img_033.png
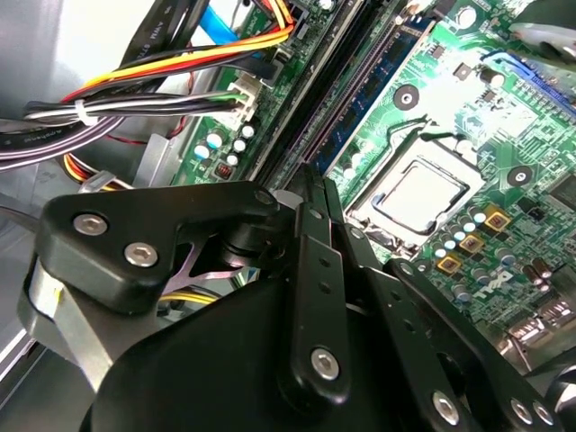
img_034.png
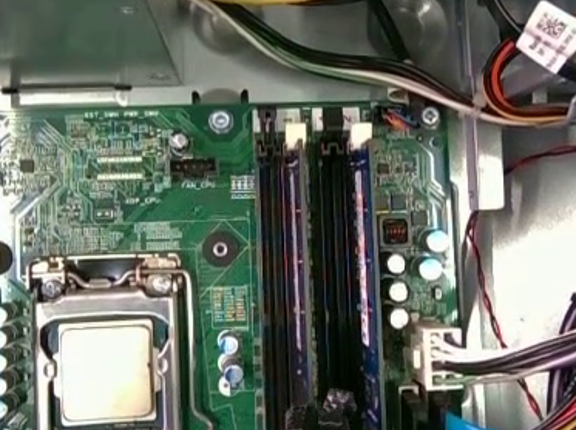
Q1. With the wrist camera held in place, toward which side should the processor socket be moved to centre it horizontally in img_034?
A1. right

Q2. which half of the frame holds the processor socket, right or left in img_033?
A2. right

